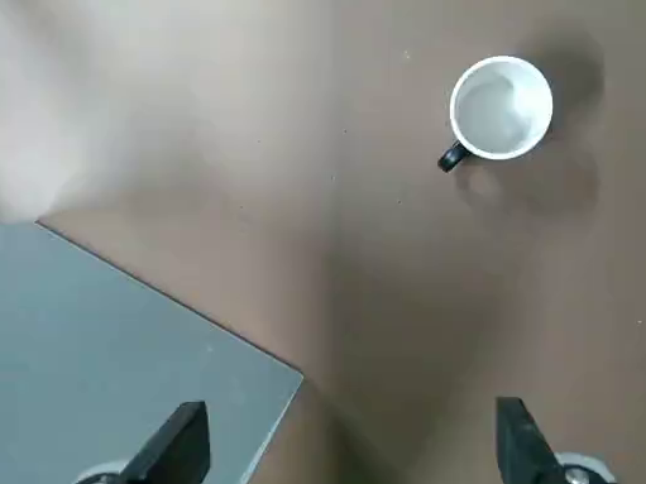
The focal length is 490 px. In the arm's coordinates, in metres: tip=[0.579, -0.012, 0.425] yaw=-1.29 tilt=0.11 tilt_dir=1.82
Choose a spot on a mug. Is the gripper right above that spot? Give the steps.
Mug: pixel (501, 102)
Going straight down, the gripper lands at: (416, 238)
Error right in the image: about 0.094 m
Error up in the image: about 0.151 m
Image right, in the arm's axes = (cos(yaw), sin(yaw)) = (cos(-1.29), sin(-1.29)) = (0.277, -0.961)
Image up, in the arm's axes = (-sin(yaw), cos(yaw)) = (0.961, 0.277)
Move = error right * image right + error up * image up = 0.094 * (0.277, -0.961) + 0.151 * (0.961, 0.277) = (0.171, -0.049) m
Goal = tip + move = (0.579, -0.012) + (0.171, -0.049) = (0.750, -0.061) m
Distance to move = sqrt(0.171^2 + (-0.049)^2) = 0.178 m
Lined up (within 0.02 m)? 0.178 >= 0.02, so no
